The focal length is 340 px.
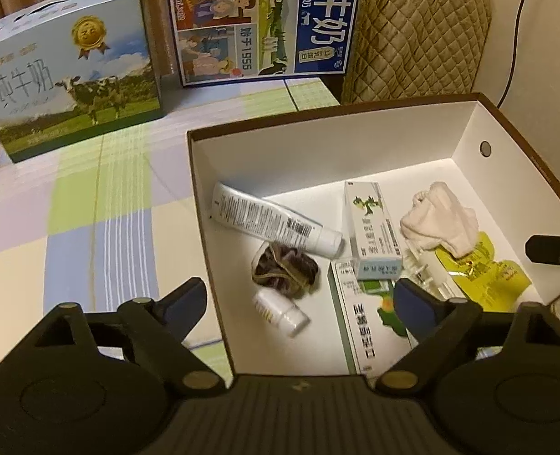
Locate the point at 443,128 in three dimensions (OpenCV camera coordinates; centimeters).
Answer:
(20.0, -11.9, 36.9)

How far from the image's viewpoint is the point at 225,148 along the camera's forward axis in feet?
1.011

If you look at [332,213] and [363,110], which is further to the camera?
[332,213]

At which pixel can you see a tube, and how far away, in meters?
[272,222], 0.342 meters

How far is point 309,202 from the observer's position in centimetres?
38.4

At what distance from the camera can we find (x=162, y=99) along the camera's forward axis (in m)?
0.490

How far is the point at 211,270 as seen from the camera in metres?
0.218

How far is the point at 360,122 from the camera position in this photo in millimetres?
325

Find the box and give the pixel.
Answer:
(328, 140)

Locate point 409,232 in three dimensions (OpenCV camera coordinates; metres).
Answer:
(0.134, 0.006, 0.336)

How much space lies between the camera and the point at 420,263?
0.297 meters

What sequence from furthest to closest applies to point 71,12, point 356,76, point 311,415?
point 356,76, point 71,12, point 311,415

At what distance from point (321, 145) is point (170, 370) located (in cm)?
30.2

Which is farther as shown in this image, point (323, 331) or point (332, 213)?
point (332, 213)

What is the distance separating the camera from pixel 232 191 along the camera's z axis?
1.113 feet

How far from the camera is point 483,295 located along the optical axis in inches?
11.87

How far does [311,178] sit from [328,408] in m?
0.339

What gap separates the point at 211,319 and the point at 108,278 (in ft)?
0.403

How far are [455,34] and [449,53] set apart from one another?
0.161 feet
